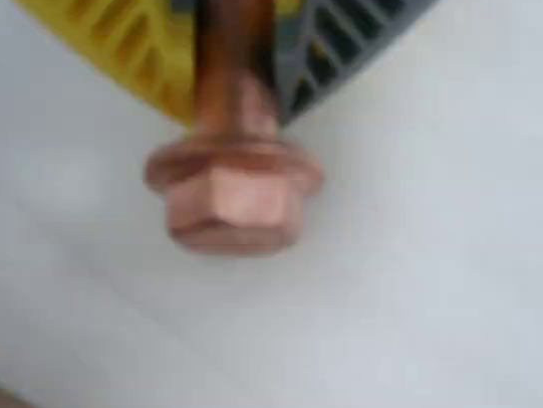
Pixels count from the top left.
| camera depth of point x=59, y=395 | 0.116 m |
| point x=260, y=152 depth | 0.081 m |
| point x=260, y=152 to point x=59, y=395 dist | 0.087 m |
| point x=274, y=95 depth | 0.093 m |
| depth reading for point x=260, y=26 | 0.094 m |
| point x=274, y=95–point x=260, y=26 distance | 0.015 m |
